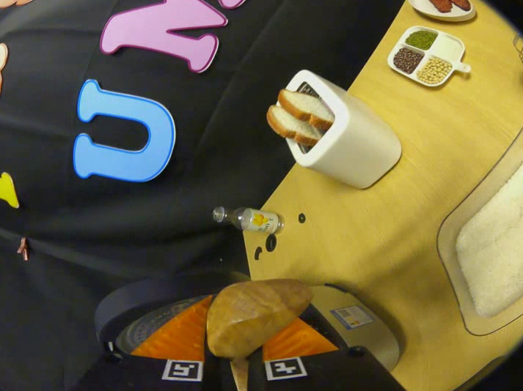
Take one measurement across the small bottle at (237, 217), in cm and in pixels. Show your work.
True size ~ 19.6 cm
Edges: (213, 215), (283, 223)
Size in pixels = sqrt((283 - 213)**2 + (223 - 215)**2) = 70 px
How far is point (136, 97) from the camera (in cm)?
52.1
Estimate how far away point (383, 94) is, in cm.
36.8
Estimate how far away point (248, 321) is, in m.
0.079
